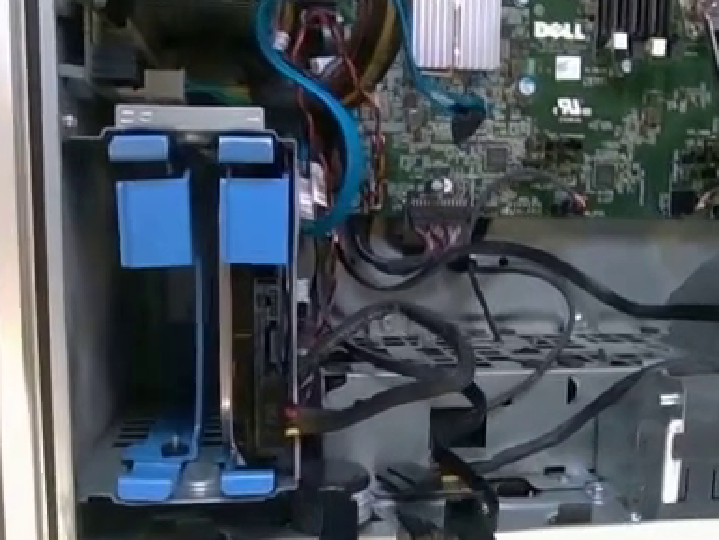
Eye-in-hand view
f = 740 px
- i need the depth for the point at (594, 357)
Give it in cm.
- Approx. 32.8 cm.
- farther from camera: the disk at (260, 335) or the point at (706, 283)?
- The point at (706, 283).
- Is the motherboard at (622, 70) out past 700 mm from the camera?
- No.
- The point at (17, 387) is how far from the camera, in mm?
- Approx. 361 mm.
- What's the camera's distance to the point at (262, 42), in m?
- Approx. 0.261 m.
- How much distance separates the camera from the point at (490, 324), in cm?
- Approx. 38.1 cm.
